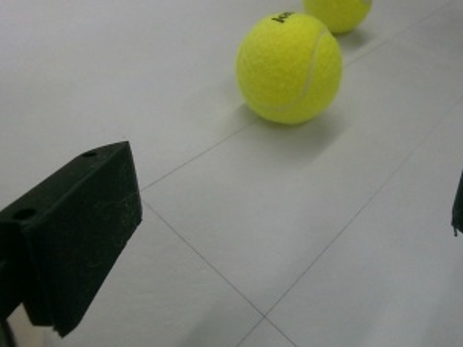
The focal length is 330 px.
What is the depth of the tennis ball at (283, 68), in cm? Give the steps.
Actual size: about 6.1 cm
Endpoints: (236, 68), (341, 68)
Size in the image = 341 - 236 = 105 px
Depth = focal length * actual size / size in the image = 330 * 6.1 / 105 = 19.2 cm
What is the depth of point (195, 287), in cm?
14.0
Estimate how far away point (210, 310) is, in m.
0.14
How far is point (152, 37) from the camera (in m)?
0.28
